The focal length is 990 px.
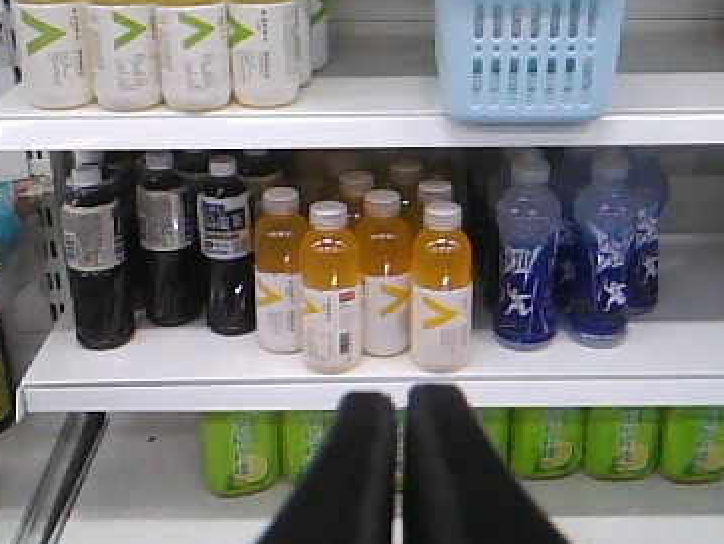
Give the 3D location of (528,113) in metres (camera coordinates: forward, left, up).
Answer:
(0.886, -0.151, 0.144)

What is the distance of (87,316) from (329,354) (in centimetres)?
27.9

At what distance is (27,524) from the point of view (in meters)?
1.254

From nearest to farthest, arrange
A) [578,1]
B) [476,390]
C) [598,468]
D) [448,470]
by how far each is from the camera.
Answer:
[448,470]
[578,1]
[476,390]
[598,468]

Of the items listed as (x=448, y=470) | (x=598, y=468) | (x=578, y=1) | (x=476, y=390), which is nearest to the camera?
(x=448, y=470)

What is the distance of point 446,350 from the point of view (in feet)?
3.461

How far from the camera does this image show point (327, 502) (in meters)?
0.092

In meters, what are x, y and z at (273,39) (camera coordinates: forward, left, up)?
(0.915, 0.083, 0.217)

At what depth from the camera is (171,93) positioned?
930 millimetres

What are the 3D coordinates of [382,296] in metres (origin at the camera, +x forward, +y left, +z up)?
(1.059, -0.022, -0.026)

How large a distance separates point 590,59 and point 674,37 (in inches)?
15.80

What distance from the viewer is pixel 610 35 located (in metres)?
0.852

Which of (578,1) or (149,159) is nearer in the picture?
(578,1)

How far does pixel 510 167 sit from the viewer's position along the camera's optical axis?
1.131m

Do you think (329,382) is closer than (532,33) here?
No

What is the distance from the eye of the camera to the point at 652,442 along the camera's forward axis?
4.235 ft

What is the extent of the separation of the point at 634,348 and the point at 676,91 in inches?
11.79

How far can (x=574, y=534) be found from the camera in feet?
3.999

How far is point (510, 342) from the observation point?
1.116 m

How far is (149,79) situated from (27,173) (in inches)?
18.54

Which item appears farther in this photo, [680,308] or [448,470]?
[680,308]

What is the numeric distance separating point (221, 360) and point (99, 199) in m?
0.219

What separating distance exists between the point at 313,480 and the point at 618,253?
1.018m
